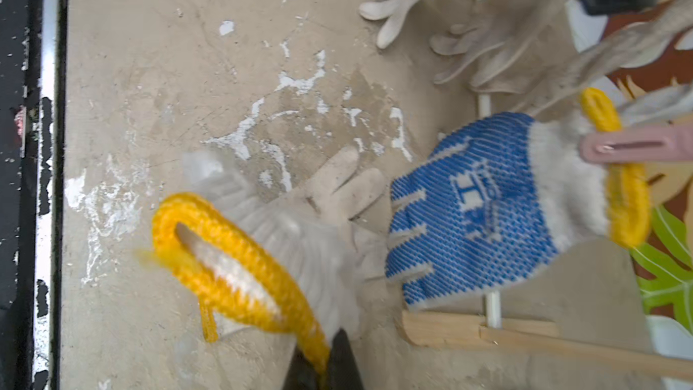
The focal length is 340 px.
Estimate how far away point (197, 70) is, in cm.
31.0
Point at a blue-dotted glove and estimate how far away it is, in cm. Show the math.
Location: (501, 201)
Opposite edges: (463, 127), (516, 281)
Size in pixels = sqrt((516 - 463)**2 + (281 - 127)**2) = 163 px
True size ~ 10.6 cm
Depth = focal length * true size / size in pixels = 340 * 10.6 / 163 = 22.1 cm
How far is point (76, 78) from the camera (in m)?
0.27
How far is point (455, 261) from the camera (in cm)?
23.7
